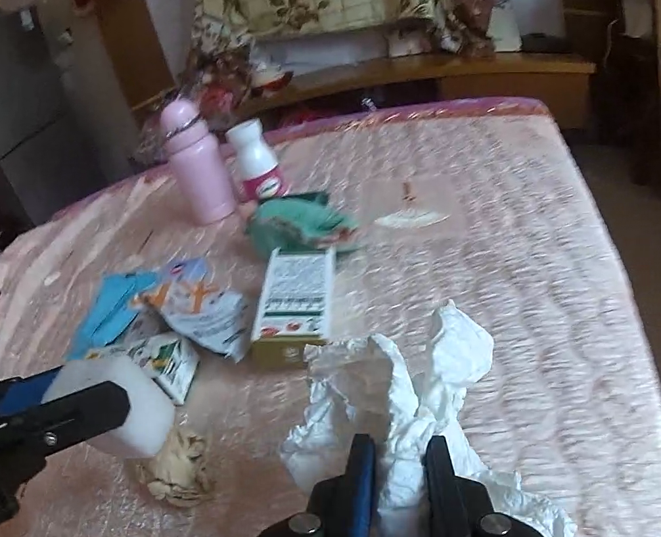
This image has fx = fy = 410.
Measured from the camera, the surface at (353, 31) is 150 cm away.
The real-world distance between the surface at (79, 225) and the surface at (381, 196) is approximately 74 cm.
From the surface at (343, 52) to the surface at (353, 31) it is 11 cm.
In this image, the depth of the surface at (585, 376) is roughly 20 cm.
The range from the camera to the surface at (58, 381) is 15 cm.
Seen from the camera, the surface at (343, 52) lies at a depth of 158 cm.
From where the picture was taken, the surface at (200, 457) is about 22 cm away.
